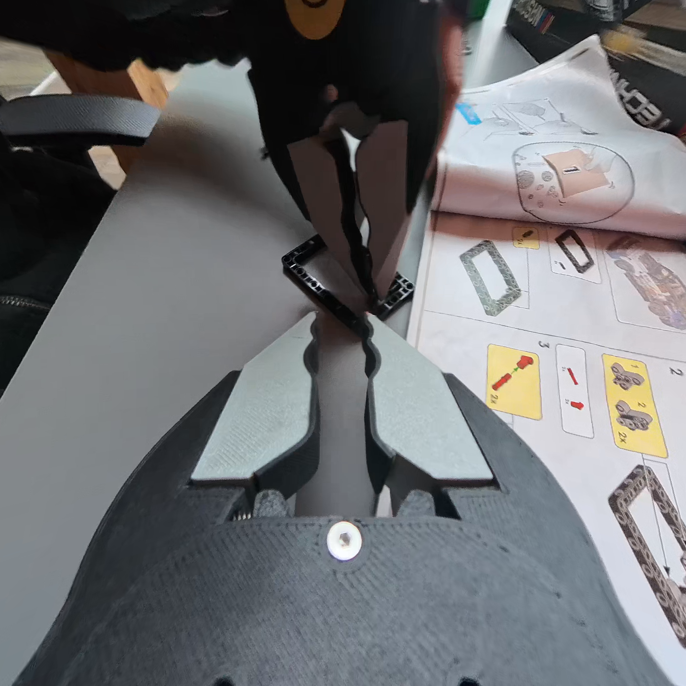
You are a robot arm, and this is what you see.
The range from the camera to the spot at pixel column 360, row 177 is 14.6 cm.
Comparing the spot at pixel column 664, row 506 and the spot at pixel column 583, row 7, the more distant object is the spot at pixel column 583, row 7.
Out of the spot at pixel column 209, row 294 and the spot at pixel column 71, row 218, closest to the camera is the spot at pixel column 209, row 294.
Out of the spot at pixel column 670, row 535 and the spot at pixel column 656, row 190, closest to the camera is the spot at pixel column 670, row 535.
